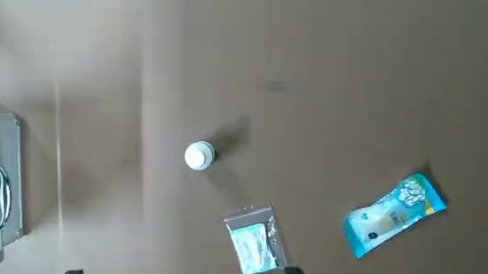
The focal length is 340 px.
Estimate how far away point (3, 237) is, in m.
0.62
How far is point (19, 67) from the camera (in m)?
0.66
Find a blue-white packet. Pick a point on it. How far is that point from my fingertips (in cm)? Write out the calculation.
Where the fingertips would meet: pixel (187, 271), depth ~ 15.6 cm
Blue-white packet: pixel (369, 225), depth ~ 60.4 cm
Forward = object depth - fingertip depth = 60.4 - 15.6 = 44.8 cm
Right of the fingertips ~ 29.7 cm
Down from the fingertips ~ 7.7 cm
Total distance = sqrt(forward**2 + right**2 + down**2) = sqrt(44.8**2 + 29.7**2 + 7.7**2) = 54.3 cm
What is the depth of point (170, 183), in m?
0.65
